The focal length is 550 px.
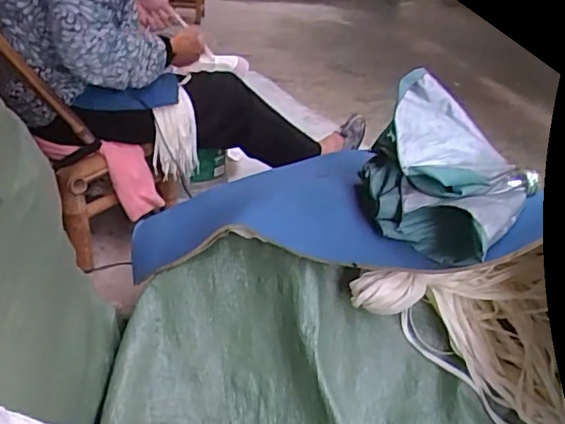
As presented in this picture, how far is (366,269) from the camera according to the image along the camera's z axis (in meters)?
0.774

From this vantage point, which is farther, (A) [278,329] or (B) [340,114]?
(B) [340,114]

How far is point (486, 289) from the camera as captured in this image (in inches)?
30.65

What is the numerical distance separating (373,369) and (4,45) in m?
0.814

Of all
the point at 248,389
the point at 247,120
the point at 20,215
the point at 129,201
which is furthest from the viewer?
the point at 247,120

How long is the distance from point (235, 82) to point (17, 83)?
21.97 inches

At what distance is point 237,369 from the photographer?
0.831 meters

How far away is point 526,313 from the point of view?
777 millimetres

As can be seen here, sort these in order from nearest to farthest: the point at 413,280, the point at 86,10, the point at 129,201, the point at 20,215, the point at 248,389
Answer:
the point at 20,215
the point at 413,280
the point at 248,389
the point at 86,10
the point at 129,201

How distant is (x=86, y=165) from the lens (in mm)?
1100

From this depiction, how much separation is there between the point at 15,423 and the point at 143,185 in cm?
80.9

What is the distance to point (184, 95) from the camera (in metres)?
1.209

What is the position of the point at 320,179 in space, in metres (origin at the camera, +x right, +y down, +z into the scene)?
(0.065, -0.054, 0.932)

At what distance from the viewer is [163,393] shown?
80.9cm

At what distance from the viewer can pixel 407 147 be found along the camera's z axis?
77.3 centimetres

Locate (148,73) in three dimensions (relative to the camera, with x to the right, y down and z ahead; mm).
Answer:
(-262, -270, 1081)

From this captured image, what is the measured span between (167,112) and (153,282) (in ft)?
1.450

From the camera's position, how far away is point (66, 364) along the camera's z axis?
651 millimetres

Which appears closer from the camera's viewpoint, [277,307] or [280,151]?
[277,307]

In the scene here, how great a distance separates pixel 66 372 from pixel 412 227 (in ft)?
1.567

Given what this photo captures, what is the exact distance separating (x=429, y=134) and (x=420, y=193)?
0.088 meters

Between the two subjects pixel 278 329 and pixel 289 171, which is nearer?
pixel 278 329

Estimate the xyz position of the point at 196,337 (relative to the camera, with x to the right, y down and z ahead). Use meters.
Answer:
(-0.132, 0.192, 0.846)
